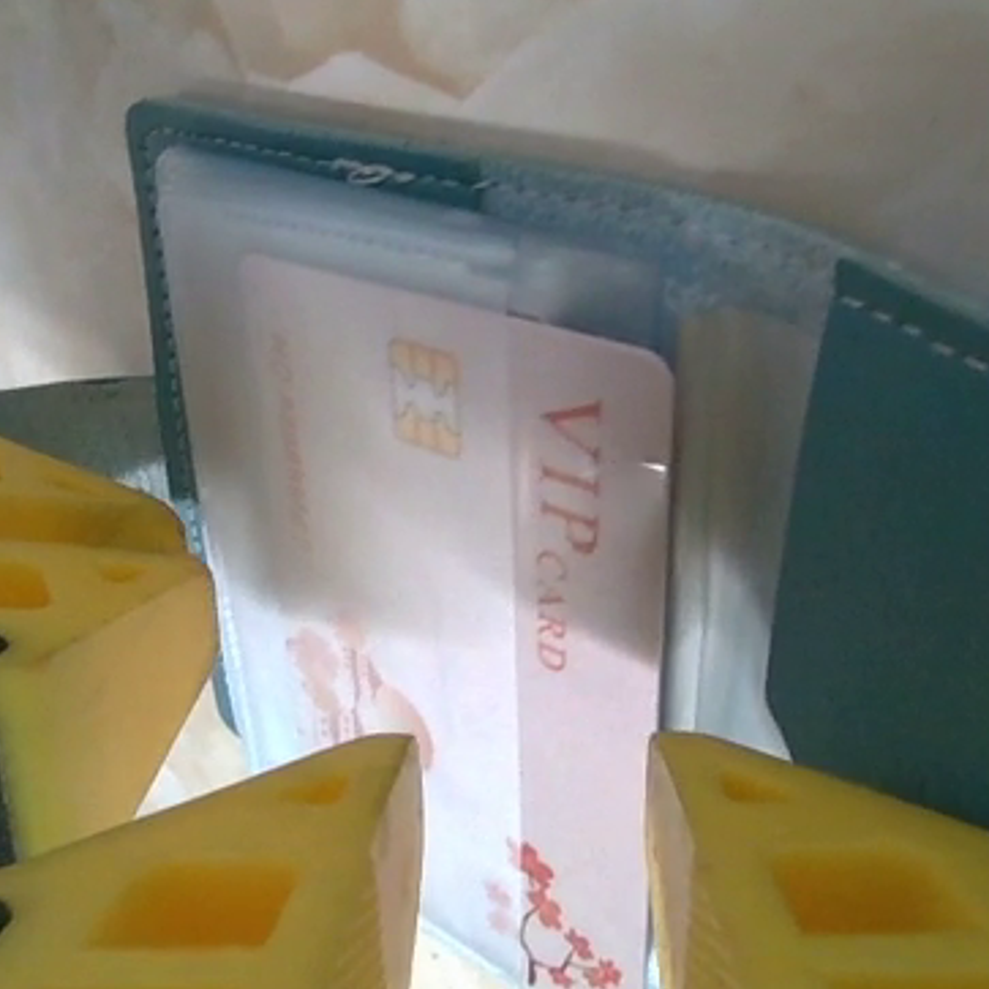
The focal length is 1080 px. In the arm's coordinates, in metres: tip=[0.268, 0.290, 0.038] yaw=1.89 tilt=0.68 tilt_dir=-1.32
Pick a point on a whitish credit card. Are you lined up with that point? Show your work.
Whitish credit card: at (475, 505)
Going straight down, the gripper lands at: (644, 683)
Error right in the image ≈ -0.021 m
Error up in the image ≈ 0.013 m
Image right, in the arm's axes = (cos(yaw), sin(yaw)) = (cos(1.89), sin(1.89)) = (-0.314, 0.949)
Image up, in the arm's axes = (-sin(yaw), cos(yaw)) = (-0.949, -0.314)
Move = error right × image right + error up × image up = -0.021 × (-0.314, 0.949) + 0.013 × (-0.949, -0.314) = (-0.006, -0.024) m
New position = tip + move = (0.268, 0.290) + (-0.006, -0.024) = (0.262, 0.266) m
Distance to move = √((-0.006)² + (-0.024)²) = 0.025 m
Lined up (within 0.02 m)? 0.025 ≥ 0.02, so no
